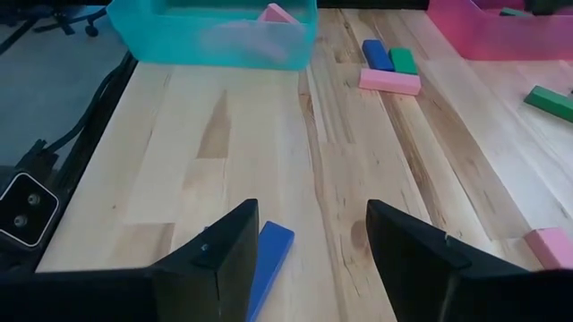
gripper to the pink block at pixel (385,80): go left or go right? right
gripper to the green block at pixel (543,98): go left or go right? right
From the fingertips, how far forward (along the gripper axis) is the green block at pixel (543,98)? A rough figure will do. 26 cm
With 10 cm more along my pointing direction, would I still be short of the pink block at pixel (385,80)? yes
